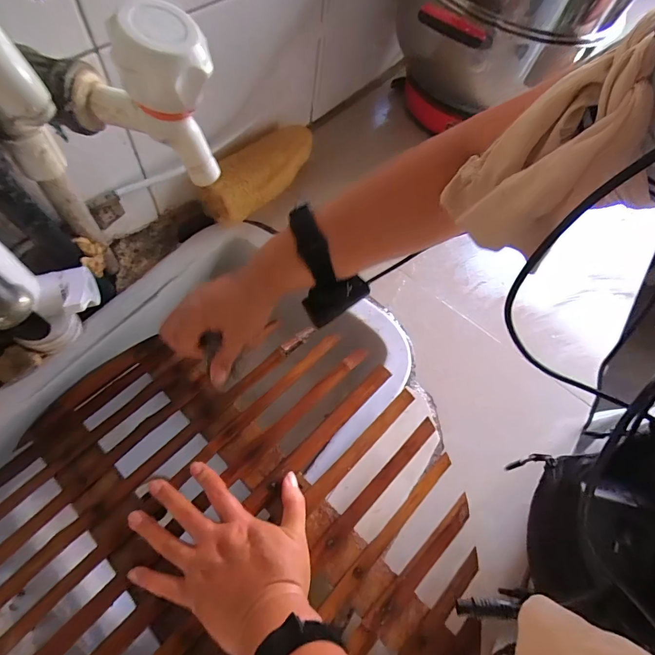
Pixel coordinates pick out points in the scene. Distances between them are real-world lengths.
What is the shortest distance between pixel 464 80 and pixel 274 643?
80.2cm

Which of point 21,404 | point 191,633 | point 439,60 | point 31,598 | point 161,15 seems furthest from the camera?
point 439,60

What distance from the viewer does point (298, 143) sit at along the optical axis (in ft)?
1.80

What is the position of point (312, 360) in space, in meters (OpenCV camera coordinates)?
(-0.017, 0.038, 0.427)

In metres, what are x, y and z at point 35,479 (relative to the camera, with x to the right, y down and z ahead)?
(-0.291, 0.151, 0.365)

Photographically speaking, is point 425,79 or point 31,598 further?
point 425,79

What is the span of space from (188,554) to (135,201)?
1.298 feet

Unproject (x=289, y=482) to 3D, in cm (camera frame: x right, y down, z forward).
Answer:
(-3.6, 15.0, 35.3)

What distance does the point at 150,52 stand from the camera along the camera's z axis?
0.15 m

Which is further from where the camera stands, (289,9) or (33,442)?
(289,9)

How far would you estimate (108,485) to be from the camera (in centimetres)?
36.4

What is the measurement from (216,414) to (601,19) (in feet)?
2.27

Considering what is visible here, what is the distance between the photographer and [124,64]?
15.8 centimetres

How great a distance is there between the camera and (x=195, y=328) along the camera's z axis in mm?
353

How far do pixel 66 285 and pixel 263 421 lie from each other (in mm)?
240

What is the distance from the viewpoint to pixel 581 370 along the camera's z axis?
522 millimetres

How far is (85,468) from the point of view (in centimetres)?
37.4

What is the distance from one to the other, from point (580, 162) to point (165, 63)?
0.22 metres

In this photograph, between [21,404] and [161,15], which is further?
[21,404]

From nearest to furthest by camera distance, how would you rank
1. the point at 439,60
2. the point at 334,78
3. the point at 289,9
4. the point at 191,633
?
the point at 191,633, the point at 289,9, the point at 439,60, the point at 334,78

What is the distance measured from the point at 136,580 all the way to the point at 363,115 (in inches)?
32.09

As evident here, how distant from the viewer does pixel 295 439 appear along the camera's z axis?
39.4cm

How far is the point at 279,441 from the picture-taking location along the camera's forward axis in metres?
0.39
